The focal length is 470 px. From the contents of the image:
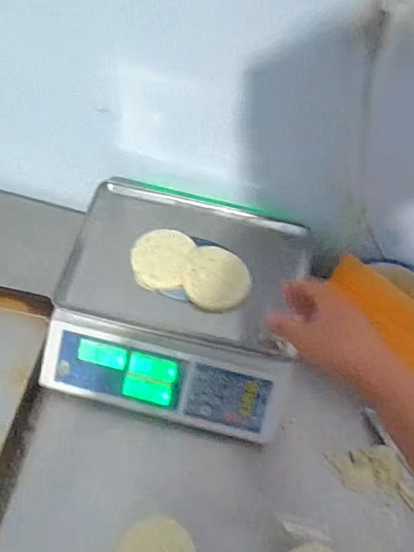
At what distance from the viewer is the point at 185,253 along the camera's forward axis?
2.206 feet

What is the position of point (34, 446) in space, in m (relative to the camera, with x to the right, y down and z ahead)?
(-0.251, 0.247, 0.649)

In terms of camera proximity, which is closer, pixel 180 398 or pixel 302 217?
pixel 180 398

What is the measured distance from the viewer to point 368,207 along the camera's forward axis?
2.183 ft

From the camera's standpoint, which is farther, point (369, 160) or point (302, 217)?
point (302, 217)

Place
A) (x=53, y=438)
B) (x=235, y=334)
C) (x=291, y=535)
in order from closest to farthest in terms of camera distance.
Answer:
(x=291, y=535), (x=53, y=438), (x=235, y=334)

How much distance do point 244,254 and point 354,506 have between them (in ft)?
1.350

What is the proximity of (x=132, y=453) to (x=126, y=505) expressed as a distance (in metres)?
0.075

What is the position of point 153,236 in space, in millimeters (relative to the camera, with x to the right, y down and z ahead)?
(-79, -58, 686)

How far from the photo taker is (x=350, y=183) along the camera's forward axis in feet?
2.199

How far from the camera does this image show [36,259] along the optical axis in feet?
3.041

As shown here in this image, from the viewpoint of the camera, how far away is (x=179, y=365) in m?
0.627

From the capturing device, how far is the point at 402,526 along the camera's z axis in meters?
0.621

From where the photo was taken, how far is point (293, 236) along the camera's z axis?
739 mm

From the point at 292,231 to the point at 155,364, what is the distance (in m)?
0.298

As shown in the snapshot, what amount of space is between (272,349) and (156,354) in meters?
0.159

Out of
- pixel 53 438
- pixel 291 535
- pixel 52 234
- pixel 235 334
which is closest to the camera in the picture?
pixel 291 535

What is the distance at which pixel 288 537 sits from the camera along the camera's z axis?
597 mm

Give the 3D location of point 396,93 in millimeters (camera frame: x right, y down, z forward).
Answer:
(234, -225, 608)

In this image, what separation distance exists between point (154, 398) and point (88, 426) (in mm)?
124

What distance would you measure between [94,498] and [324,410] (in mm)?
365

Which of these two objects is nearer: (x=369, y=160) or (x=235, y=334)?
(x=369, y=160)

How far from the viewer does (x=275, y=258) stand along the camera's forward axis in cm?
76.3
